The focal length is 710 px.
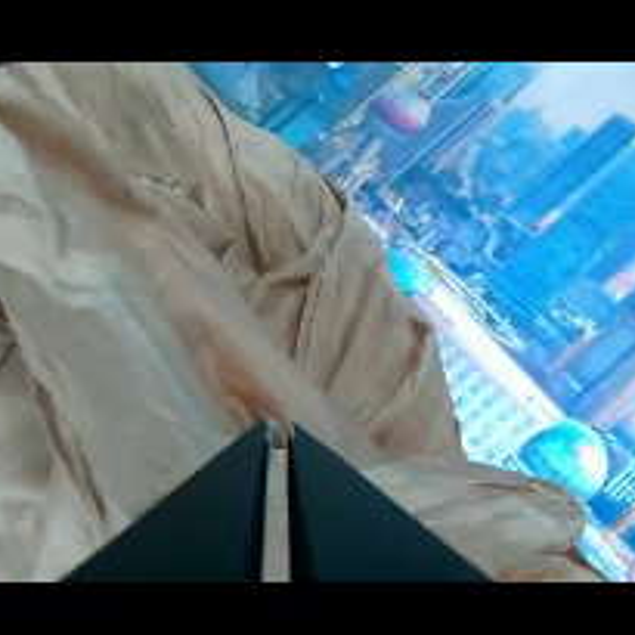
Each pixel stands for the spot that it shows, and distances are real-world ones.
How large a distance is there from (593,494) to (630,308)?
12.4 centimetres

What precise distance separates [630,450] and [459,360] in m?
0.116

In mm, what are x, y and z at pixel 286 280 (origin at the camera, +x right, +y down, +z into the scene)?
(-23, -27, 519)

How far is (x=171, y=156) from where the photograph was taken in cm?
59.2

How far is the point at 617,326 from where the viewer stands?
469 millimetres

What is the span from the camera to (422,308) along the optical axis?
0.507 meters

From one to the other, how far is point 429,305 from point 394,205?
0.289 feet

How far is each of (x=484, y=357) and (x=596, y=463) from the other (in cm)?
9.5

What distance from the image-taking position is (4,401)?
498 mm

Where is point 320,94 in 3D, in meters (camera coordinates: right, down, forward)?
(0.002, -0.186, 0.609)

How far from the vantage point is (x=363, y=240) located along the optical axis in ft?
1.722

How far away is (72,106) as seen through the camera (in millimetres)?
608

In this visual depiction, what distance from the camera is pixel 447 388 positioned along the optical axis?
1.569 ft

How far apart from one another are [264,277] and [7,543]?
0.865 ft

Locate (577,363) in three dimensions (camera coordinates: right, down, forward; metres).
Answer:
(0.165, 0.030, 0.464)

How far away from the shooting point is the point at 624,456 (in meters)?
0.436

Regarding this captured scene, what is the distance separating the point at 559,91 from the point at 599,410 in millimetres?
248

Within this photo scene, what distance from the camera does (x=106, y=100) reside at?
1.979 feet
